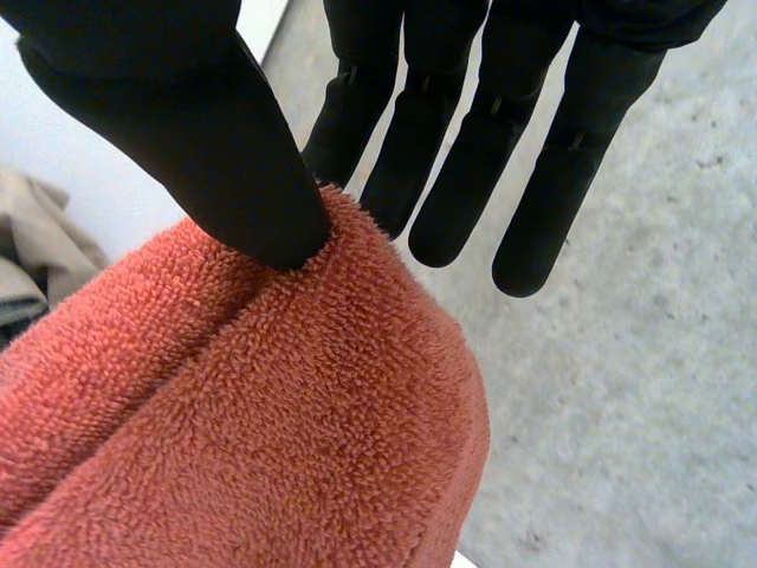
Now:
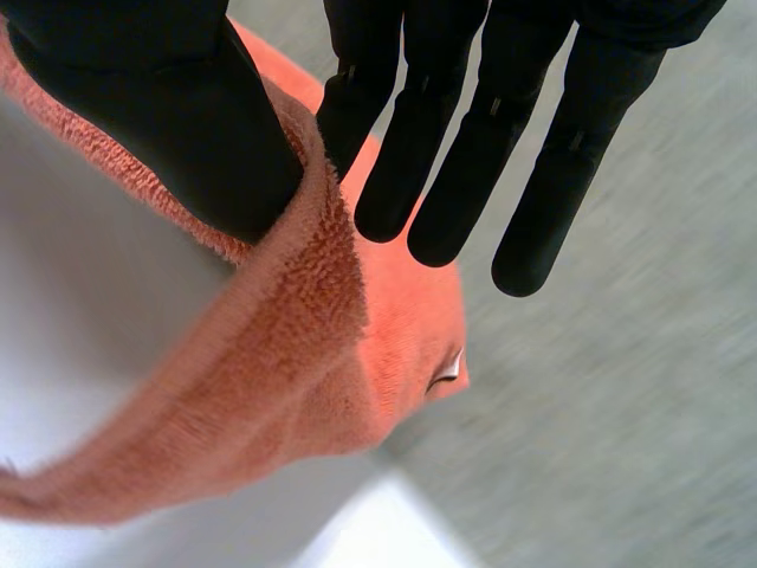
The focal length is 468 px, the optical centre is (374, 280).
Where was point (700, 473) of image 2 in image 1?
out of view
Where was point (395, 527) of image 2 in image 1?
out of view
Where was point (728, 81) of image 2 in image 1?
out of view
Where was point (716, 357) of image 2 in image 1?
out of view
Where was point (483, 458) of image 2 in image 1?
out of view
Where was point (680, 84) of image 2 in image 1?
out of view
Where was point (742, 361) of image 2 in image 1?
out of view
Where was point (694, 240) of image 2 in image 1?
out of view
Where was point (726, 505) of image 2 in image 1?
out of view
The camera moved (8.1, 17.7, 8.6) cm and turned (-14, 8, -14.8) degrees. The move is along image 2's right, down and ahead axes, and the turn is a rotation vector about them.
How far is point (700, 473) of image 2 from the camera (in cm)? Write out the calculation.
Same point in image 1: out of view, so can't triangulate
Depth by eye ≈ 44.5 cm
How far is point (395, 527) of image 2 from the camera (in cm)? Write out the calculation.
Same point in image 1: out of view, so can't triangulate
Depth by eye ≈ 44.3 cm
